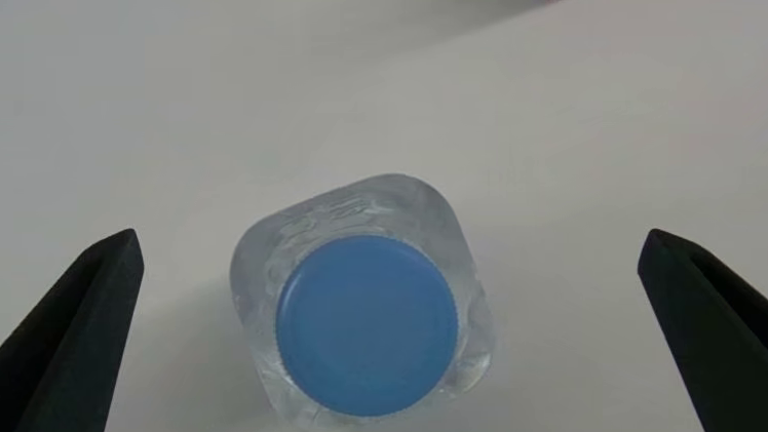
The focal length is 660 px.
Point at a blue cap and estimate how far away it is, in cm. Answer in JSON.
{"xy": [365, 310], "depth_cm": 11.4}
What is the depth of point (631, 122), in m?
0.287
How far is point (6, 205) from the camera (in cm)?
28.9
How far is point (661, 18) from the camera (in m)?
0.287
